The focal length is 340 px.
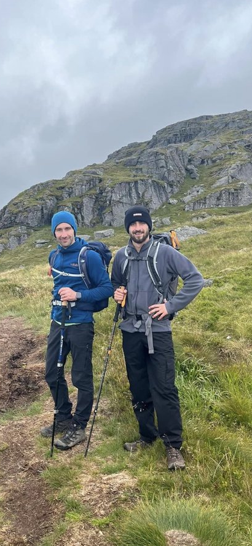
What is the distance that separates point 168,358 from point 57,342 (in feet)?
6.54

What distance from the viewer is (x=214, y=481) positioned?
4355mm

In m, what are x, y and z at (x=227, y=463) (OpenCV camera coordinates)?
(1.27, 2.40, 4.48)

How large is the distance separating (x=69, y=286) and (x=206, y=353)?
12.9ft

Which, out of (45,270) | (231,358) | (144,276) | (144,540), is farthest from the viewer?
(45,270)

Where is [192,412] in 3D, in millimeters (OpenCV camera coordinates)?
(1098, 2326, 5884)

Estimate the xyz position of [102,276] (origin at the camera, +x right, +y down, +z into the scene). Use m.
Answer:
(-0.40, 0.06, 5.66)

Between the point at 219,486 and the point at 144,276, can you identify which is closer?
the point at 219,486

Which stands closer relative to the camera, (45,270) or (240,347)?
(240,347)

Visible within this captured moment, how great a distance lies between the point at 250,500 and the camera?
4.03 metres

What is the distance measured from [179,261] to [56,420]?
3.56m

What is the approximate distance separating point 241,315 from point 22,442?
6941mm

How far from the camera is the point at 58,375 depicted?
5.70 metres

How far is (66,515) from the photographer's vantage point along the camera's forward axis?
415 centimetres

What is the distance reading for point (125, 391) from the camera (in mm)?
6799

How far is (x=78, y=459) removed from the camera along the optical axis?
5.16 meters

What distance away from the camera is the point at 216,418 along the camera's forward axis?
5.70 meters

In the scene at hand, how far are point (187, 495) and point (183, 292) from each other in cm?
245

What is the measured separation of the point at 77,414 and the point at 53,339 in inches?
51.1

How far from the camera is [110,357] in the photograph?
8.36 m

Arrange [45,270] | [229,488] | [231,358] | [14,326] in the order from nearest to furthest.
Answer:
[229,488] → [231,358] → [14,326] → [45,270]

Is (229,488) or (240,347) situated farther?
(240,347)

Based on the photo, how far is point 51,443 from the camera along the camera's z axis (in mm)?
5368
